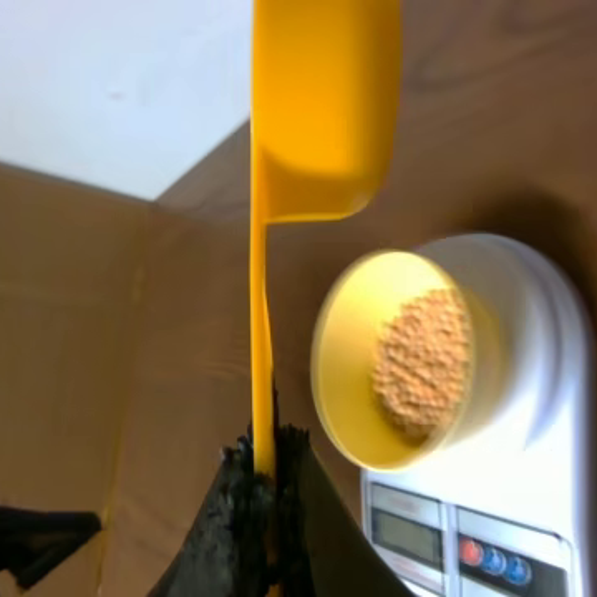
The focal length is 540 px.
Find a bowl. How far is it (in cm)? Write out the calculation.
Location: (390, 276)
Opposite edges: (359, 465), (432, 262)
Size in pixels = √((432 - 359)² + (465 - 262)²) = 216 px
Real size ≈ 11.8 cm
Depth = focal length · real size / size in pixels = 540 · 11.8 / 216 = 29.5 cm
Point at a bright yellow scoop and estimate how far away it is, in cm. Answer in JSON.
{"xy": [324, 40], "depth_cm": 11.1}
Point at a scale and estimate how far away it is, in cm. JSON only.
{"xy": [483, 516], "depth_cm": 29.2}
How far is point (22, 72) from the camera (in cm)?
68.9
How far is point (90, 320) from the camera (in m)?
1.009
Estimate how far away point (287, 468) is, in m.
0.080
